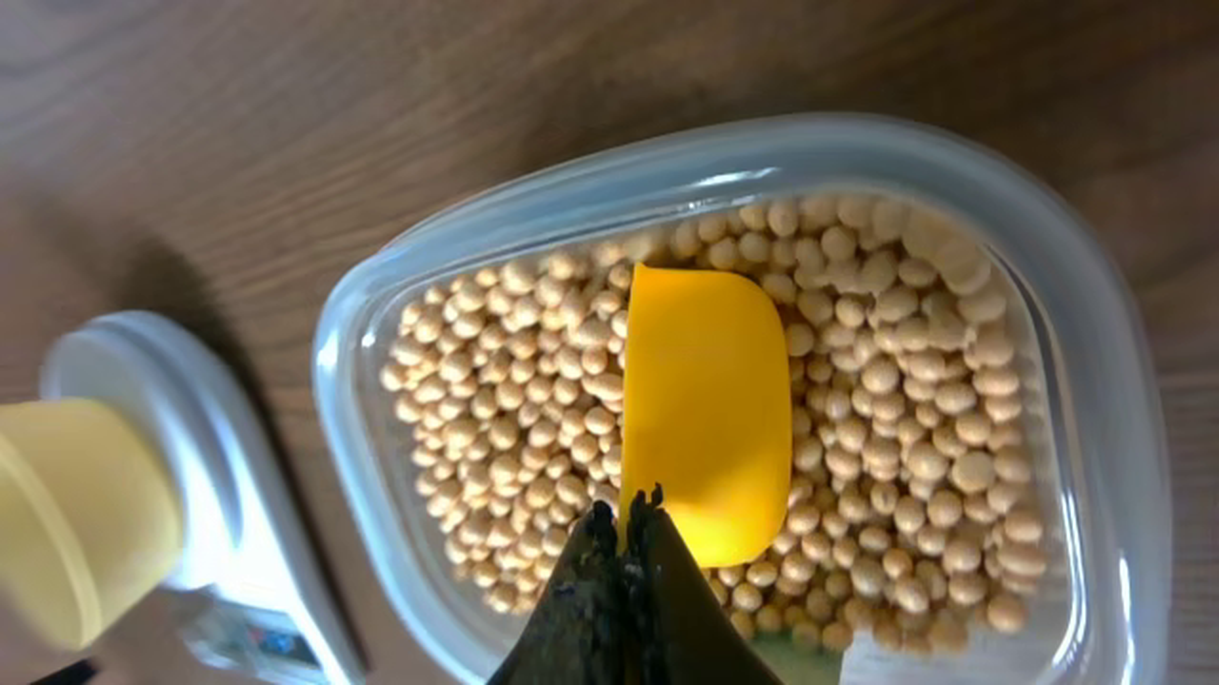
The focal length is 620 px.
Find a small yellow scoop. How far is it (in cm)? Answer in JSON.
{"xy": [709, 406], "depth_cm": 10.9}
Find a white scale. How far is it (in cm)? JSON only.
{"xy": [263, 628], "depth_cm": 33.0}
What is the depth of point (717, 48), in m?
0.155
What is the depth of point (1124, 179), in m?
0.125
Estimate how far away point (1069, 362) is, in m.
0.081
